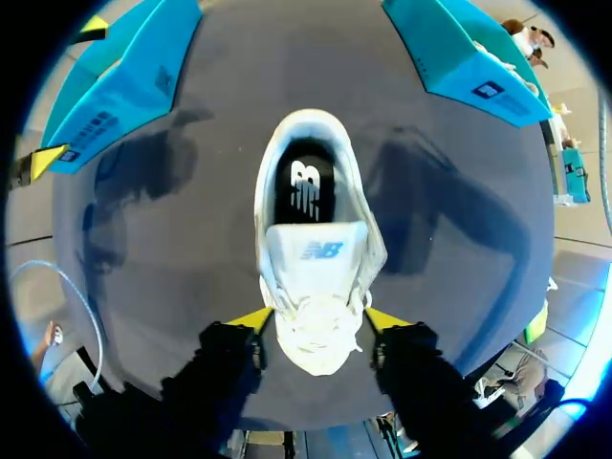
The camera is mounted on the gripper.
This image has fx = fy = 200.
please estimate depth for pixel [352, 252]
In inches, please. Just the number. 5.0
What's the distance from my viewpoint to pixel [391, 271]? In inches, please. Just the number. 10.3
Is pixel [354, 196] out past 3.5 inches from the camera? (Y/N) Y.
